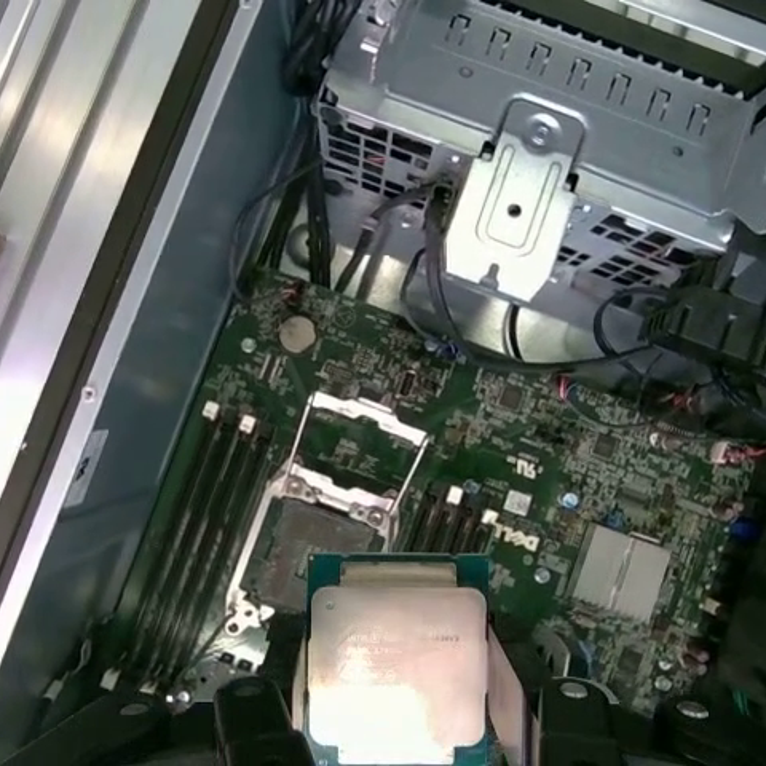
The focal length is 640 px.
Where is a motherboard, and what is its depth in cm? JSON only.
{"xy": [599, 514], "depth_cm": 34.9}
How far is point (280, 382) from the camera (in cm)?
34.9
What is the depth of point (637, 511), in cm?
34.9
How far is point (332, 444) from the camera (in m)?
0.35
